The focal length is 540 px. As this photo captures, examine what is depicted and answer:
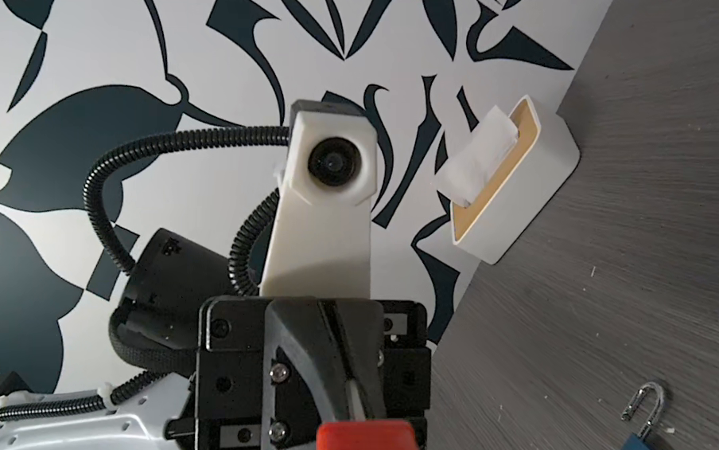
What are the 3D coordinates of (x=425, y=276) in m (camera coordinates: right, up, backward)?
(0.101, -0.076, -0.808)

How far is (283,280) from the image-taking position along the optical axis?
22.7cm

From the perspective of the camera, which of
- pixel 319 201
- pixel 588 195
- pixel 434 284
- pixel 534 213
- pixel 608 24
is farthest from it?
pixel 434 284

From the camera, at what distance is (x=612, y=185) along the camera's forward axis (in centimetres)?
53.5

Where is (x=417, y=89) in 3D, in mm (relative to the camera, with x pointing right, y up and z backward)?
(84, 179, -773)

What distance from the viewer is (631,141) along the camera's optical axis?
0.541m

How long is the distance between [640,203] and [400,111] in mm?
377

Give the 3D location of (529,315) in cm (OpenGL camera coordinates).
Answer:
(18.3, -9.3, -56.6)

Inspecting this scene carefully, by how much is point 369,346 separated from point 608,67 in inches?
23.58

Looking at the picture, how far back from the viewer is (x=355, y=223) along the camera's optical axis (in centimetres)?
22.5

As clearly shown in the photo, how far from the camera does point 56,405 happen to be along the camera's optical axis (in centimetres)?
39.1

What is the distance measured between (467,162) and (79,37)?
51.0 centimetres

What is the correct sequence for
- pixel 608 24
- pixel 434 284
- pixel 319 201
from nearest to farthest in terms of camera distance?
pixel 319 201, pixel 608 24, pixel 434 284

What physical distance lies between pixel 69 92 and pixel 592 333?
0.669m

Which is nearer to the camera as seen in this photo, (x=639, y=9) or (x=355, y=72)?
(x=639, y=9)

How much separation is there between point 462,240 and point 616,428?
1.050ft

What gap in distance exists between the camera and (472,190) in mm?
706

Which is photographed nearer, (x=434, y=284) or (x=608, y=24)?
(x=608, y=24)

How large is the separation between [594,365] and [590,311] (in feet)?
0.177

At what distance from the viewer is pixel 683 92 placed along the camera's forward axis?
0.500 metres

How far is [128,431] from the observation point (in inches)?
14.01

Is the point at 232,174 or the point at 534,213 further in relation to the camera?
the point at 232,174

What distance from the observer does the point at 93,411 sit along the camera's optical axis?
377 millimetres
